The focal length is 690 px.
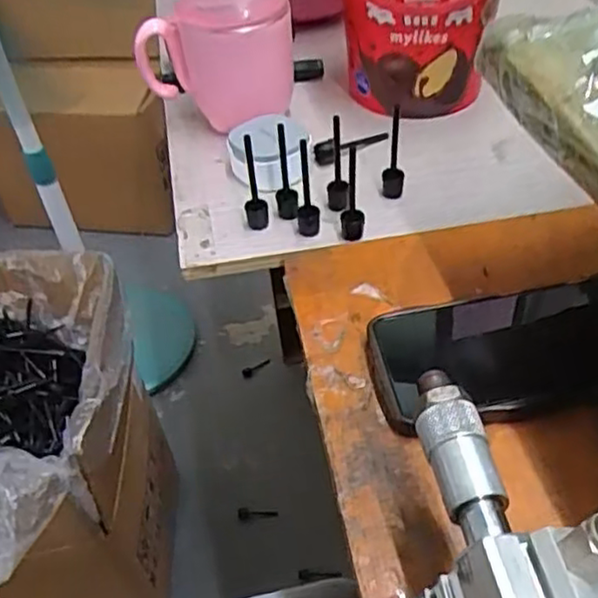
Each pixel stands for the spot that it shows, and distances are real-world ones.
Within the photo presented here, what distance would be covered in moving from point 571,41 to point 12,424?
763 mm

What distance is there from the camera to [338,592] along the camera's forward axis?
1.587 ft

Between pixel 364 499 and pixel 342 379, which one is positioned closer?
pixel 364 499

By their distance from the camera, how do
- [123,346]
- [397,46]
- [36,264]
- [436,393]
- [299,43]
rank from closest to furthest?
1. [436,393]
2. [397,46]
3. [299,43]
4. [123,346]
5. [36,264]

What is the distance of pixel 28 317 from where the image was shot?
0.935 m

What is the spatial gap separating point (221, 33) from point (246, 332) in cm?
95.6

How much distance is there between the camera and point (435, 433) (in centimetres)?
24.4

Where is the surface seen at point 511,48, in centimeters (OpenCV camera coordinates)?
(9.6, -11.1, 32.3)

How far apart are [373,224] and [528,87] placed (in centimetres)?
16.3

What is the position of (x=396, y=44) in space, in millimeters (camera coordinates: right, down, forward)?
(71, -178, 516)

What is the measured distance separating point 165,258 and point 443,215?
129.4cm

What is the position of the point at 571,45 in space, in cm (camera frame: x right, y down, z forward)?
(11.7, -10.6, 30.5)

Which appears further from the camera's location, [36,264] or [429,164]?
[36,264]

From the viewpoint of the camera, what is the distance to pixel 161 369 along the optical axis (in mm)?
1528

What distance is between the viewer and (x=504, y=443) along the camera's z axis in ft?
1.046

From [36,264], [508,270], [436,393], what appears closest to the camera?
[436,393]

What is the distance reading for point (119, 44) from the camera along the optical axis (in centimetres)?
141.4

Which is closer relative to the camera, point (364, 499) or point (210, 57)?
point (364, 499)

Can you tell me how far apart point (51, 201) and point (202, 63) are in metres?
0.715

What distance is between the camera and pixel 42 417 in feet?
2.794

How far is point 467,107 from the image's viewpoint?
1.805 feet

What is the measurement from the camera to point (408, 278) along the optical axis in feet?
1.357

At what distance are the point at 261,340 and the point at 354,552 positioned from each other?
3.631 ft
